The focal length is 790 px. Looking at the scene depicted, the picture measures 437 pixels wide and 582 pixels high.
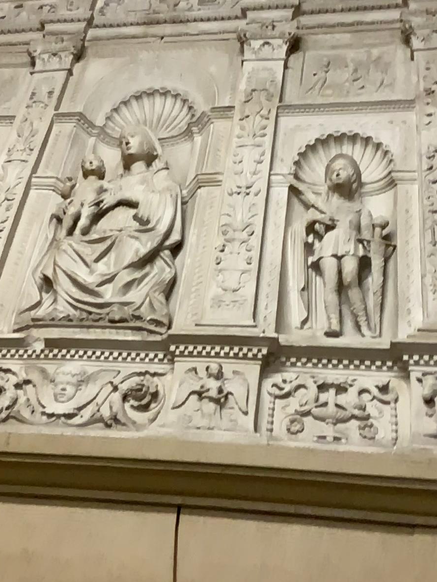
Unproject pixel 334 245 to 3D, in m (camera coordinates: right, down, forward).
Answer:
(0.32, -0.13, 2.20)

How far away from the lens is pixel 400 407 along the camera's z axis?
1834mm

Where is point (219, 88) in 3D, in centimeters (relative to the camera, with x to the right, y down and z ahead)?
(1, -70, 267)

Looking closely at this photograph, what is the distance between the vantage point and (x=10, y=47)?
2.99 metres

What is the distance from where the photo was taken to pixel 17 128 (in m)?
2.70

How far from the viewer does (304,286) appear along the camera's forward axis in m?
2.16

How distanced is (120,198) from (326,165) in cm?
64

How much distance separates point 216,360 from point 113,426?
30 centimetres

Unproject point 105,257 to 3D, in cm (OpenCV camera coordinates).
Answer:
(-33, -10, 228)

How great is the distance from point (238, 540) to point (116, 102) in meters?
1.63

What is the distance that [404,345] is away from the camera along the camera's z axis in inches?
75.2

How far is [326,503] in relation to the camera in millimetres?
1692

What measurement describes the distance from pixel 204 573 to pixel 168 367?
0.52m

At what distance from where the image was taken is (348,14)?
9.07 feet

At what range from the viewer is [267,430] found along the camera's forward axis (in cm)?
185

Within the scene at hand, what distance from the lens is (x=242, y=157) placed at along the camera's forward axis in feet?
7.93
